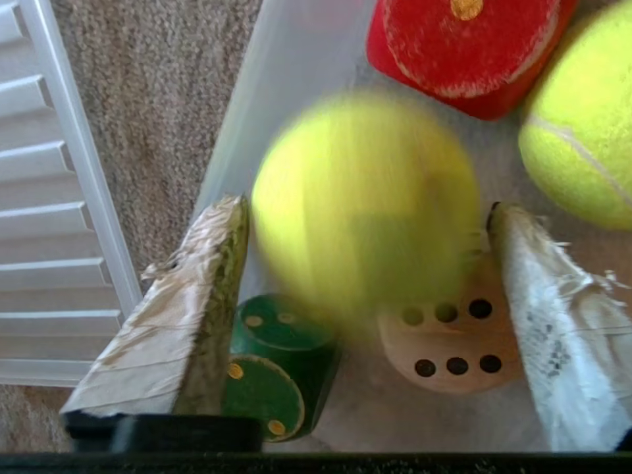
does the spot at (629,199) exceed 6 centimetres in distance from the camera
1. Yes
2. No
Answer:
1
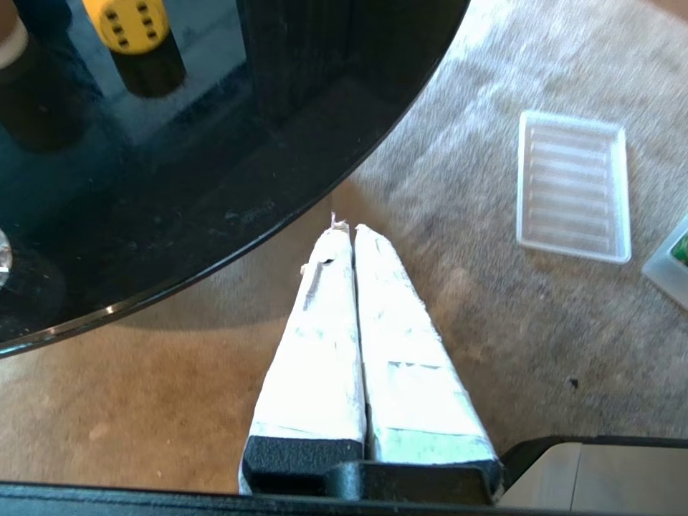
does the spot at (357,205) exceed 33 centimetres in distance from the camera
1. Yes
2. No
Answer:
1
